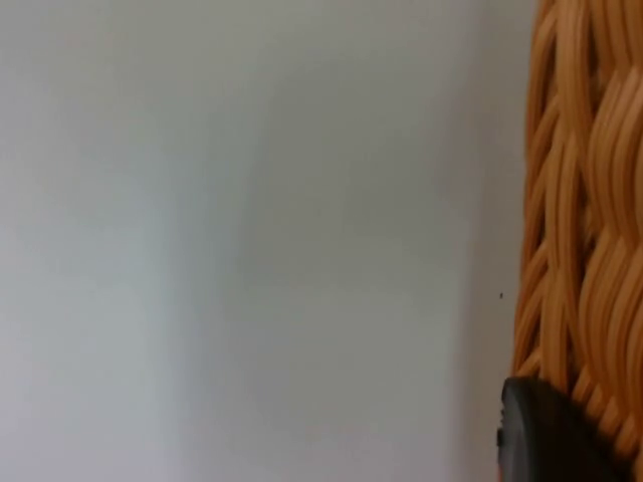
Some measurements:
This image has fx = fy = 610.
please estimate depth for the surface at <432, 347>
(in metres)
0.233 metres

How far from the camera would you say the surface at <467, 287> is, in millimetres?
230 millimetres

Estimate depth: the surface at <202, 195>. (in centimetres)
18.7 centimetres

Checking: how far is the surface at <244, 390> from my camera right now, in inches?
8.3 inches

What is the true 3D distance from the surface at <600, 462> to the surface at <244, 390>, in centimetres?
12.7 centimetres

